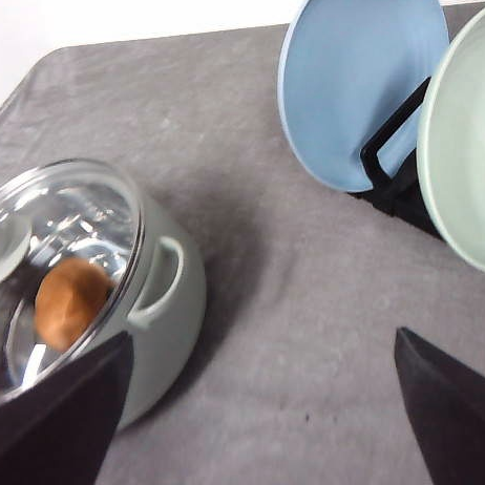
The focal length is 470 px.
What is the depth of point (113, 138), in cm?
72.7
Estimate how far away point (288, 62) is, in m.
0.384
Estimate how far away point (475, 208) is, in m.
0.365
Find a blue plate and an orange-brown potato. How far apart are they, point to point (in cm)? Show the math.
Blue plate: pixel (365, 41), depth ≈ 44.0 cm
Orange-brown potato: pixel (74, 290), depth ≈ 43.7 cm
Difference in the image plane ≈ 35.3 cm
Depth difference = 44.0 - 43.7 = 0.3 cm
Straight-line distance = √(difference in the image plane² + depth difference²) = √(35.3² + 0.3²) = 35.3 cm
